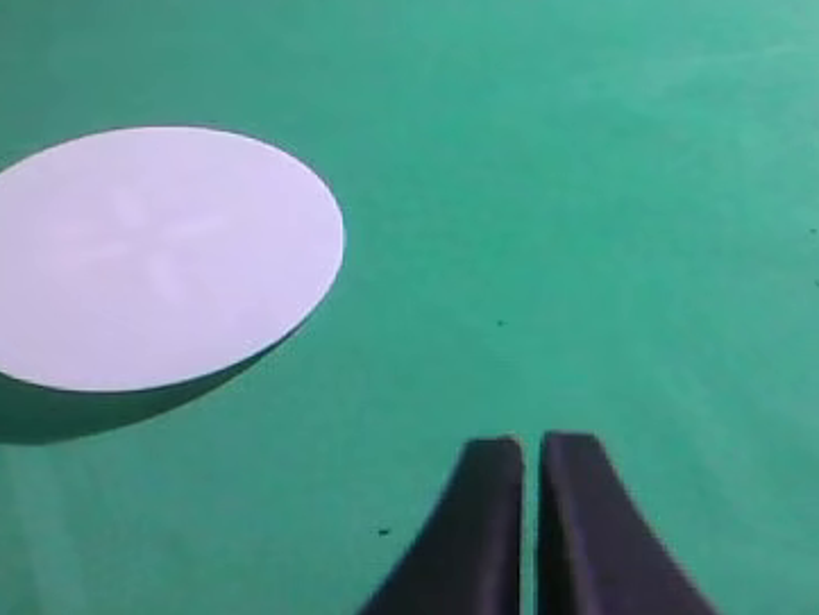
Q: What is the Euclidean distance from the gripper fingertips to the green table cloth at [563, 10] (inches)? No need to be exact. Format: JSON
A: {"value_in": 14}
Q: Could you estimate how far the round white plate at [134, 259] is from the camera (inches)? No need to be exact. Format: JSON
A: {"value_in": 13}
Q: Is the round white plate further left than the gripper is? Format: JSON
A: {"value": true}
